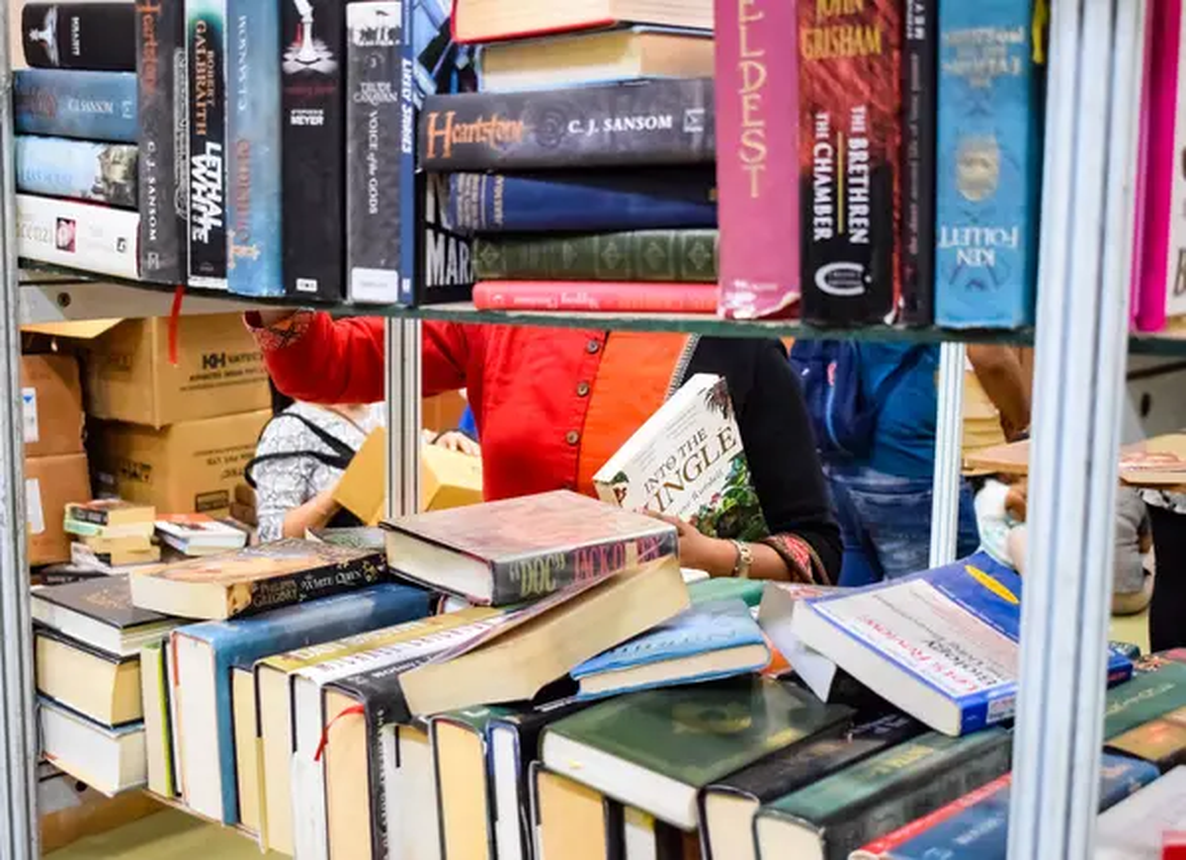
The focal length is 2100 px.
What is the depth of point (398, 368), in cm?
220.8
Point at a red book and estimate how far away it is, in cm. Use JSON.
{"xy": [595, 295], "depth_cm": 149.2}
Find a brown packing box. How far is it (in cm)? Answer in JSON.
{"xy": [161, 382], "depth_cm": 417.2}
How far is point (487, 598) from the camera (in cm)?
180.8
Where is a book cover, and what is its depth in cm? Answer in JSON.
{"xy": [570, 127], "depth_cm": 147.0}
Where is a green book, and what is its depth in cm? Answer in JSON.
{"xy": [682, 740], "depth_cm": 151.1}
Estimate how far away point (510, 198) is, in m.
1.513
